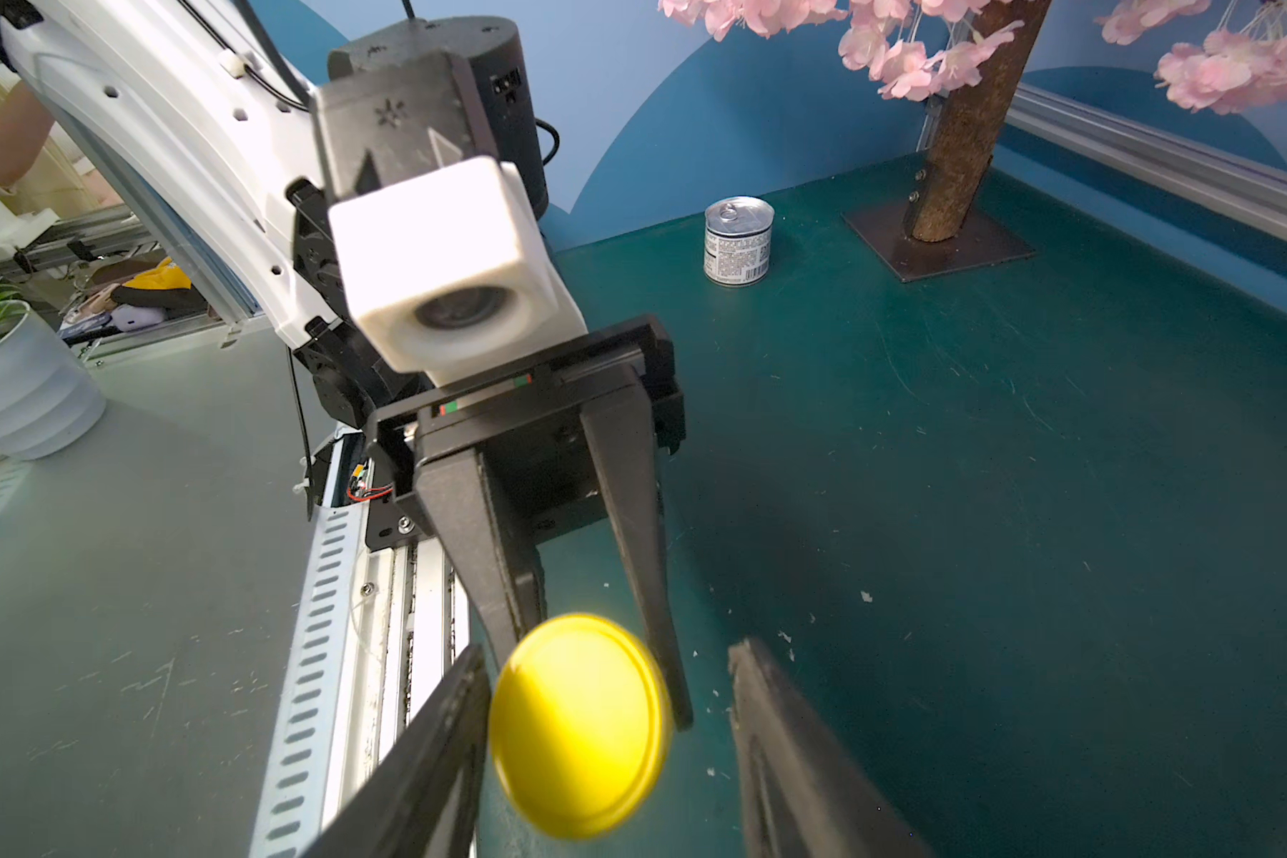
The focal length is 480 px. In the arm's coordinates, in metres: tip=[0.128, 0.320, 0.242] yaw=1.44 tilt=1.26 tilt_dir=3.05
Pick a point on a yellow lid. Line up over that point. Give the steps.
Yellow lid: pixel (578, 725)
Spot straight below the gripper: (605, 676)
Gap right in the image ≈ -0.004 m
Gap up in the image ≈ -0.010 m
Image right, in the arm's axes = (cos(yaw), sin(yaw)) = (cos(1.44), sin(1.44)) = (0.130, 0.991)
Image up, in the arm's axes = (-sin(yaw), cos(yaw)) = (-0.991, 0.130)
Move = gap right · image right + gap up · image up = -0.004 · (0.130, 0.991) + (-0.010) · (-0.991, 0.130) = (0.009, -0.005) m
New position = tip + move = (0.128, 0.320) + (0.009, -0.005) = (0.137, 0.315) m
Distance to move = √(0.009² + (-0.005)²) = 0.010 m
Lined up to begin with (within 0.02 m)? 0.010 < 0.02, so yes
